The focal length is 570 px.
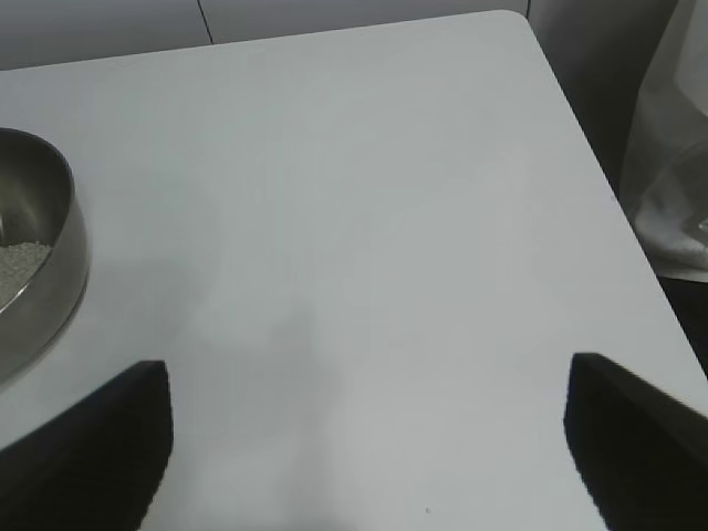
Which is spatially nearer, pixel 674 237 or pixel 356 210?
pixel 356 210

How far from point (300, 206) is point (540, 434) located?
0.25 m

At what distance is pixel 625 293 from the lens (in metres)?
0.40

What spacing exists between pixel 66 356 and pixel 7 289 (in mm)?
85

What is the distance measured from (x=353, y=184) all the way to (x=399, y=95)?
133 millimetres

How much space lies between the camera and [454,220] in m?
0.45

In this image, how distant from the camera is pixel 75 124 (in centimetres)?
55.0

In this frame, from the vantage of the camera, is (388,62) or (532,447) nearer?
(532,447)

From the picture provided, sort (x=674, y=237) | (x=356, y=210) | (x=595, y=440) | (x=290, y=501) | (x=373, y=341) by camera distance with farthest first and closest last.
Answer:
1. (x=674, y=237)
2. (x=356, y=210)
3. (x=373, y=341)
4. (x=290, y=501)
5. (x=595, y=440)

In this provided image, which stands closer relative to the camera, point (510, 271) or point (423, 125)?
point (510, 271)

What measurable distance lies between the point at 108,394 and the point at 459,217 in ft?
1.23

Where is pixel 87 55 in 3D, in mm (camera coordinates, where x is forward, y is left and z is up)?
(673, 317, 232)

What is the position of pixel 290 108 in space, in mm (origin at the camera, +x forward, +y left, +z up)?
(555, 66, 141)

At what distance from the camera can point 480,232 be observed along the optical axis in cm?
44.0

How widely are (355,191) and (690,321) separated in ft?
1.06

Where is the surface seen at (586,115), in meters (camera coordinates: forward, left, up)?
(0.800, -0.320, 0.193)

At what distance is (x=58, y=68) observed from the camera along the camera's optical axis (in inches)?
24.30

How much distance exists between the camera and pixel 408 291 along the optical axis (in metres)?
0.41

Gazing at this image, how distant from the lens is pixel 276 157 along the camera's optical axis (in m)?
0.51

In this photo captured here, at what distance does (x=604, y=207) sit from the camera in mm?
452

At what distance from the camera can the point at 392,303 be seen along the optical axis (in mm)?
400

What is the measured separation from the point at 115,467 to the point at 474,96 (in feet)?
1.70

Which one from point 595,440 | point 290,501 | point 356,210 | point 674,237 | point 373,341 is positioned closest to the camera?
point 595,440
